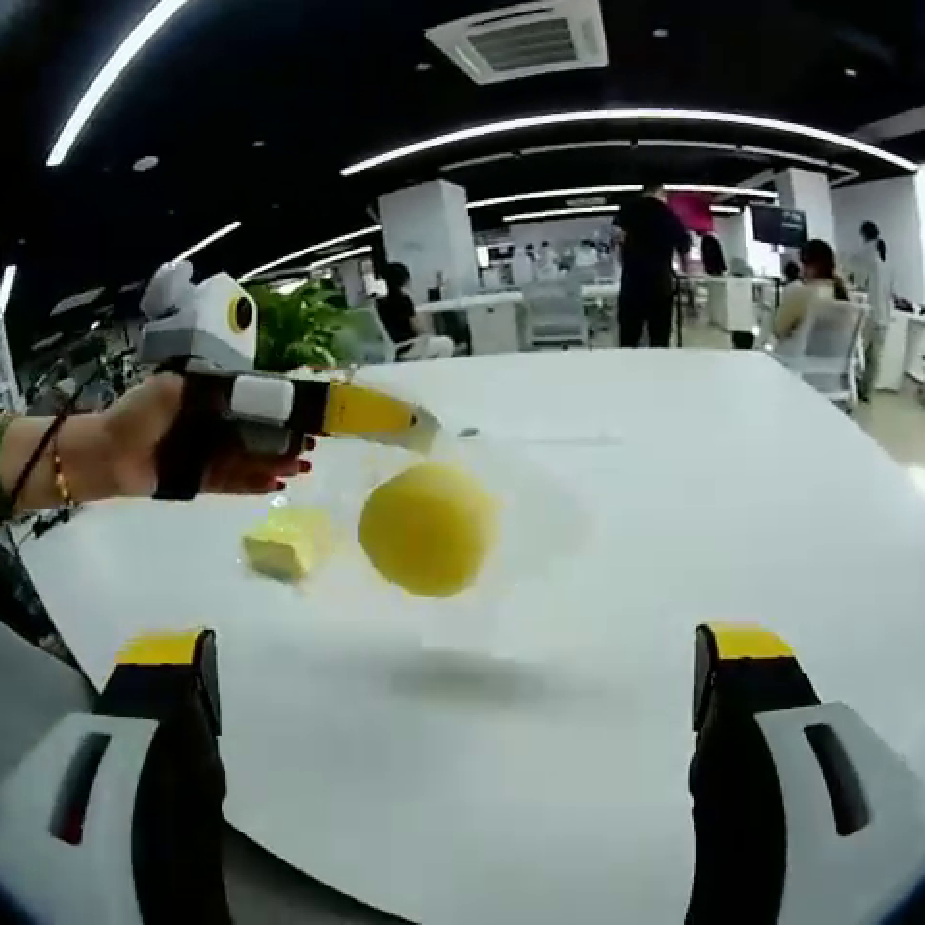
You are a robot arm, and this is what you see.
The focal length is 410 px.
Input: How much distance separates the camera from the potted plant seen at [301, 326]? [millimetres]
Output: Approximately 780mm.
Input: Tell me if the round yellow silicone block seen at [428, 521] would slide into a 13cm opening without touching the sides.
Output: yes
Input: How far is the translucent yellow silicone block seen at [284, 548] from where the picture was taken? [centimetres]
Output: Depth: 37.2cm.
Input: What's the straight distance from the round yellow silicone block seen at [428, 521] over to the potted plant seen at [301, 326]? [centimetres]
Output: About 72.0cm.
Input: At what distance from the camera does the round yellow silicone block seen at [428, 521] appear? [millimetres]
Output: About 206mm.
